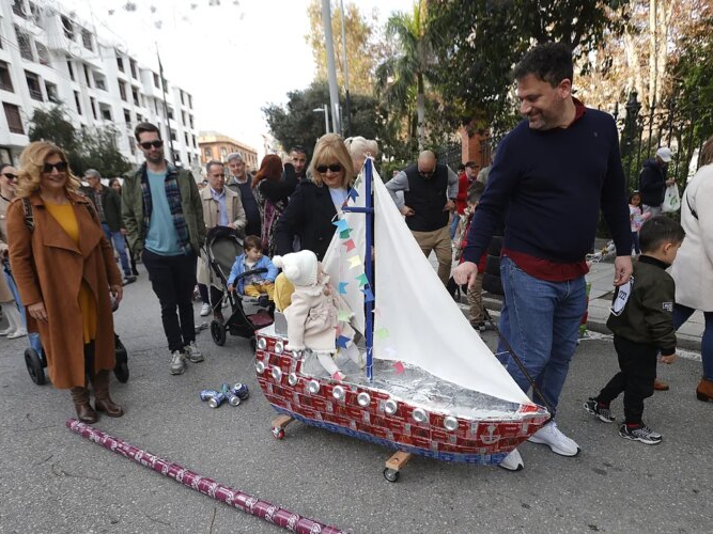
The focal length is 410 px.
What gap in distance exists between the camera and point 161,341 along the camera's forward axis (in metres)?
4.94

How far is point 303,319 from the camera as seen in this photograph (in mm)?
2378

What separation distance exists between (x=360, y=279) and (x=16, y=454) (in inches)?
109

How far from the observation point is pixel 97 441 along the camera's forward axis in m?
2.93

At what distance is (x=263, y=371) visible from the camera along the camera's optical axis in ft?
8.95

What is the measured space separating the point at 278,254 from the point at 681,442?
2827 millimetres

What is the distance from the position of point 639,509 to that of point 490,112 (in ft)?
26.4

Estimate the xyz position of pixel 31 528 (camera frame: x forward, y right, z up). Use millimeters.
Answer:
(2206, -1724, -1387)

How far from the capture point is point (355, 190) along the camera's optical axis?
2223 mm

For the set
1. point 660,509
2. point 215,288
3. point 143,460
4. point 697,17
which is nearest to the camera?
point 660,509

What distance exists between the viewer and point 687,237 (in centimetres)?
283

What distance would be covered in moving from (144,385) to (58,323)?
3.65ft

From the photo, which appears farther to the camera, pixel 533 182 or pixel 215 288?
pixel 215 288

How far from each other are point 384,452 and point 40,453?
7.82 ft

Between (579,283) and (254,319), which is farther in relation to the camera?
(254,319)

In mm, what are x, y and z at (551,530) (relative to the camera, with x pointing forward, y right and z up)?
(1989, 943, -1277)

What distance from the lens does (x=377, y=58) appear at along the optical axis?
30096mm

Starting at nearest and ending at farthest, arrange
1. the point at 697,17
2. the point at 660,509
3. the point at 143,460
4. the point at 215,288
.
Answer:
the point at 660,509 → the point at 143,460 → the point at 215,288 → the point at 697,17

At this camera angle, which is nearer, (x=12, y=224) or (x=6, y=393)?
(x=12, y=224)

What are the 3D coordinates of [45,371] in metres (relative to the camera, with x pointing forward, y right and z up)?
(4.33, -3.24, -1.09)

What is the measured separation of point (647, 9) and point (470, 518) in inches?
832

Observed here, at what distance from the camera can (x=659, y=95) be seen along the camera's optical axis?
51.8 feet

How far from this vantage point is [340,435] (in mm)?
2905
